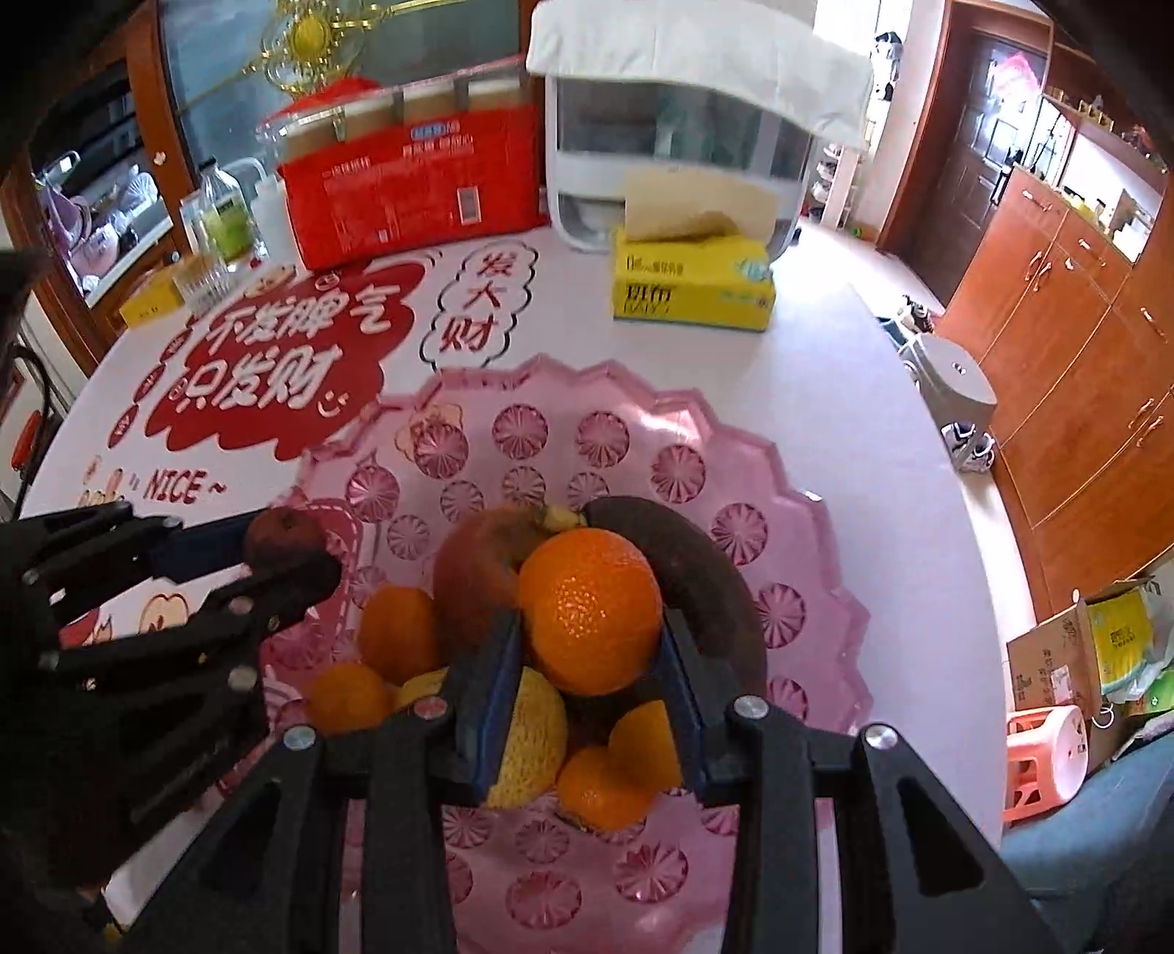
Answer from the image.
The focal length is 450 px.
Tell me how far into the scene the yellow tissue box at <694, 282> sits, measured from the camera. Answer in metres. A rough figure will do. 0.31 m
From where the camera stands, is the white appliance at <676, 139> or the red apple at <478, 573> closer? The red apple
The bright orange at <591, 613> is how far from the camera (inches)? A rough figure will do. 4 in
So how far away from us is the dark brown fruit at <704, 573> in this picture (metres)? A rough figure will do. 0.18 m
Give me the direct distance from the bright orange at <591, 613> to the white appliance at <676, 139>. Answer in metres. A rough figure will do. 0.41 m
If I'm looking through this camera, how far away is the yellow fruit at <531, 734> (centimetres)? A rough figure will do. 13 cm
